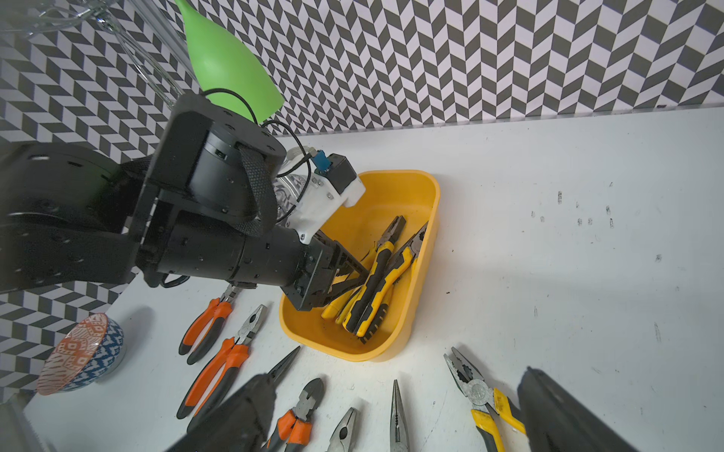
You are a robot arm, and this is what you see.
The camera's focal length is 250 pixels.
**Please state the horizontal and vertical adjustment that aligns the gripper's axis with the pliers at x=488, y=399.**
Right by 3.9 inches / down by 5.6 inches.

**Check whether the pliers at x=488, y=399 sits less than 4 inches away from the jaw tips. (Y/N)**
N.

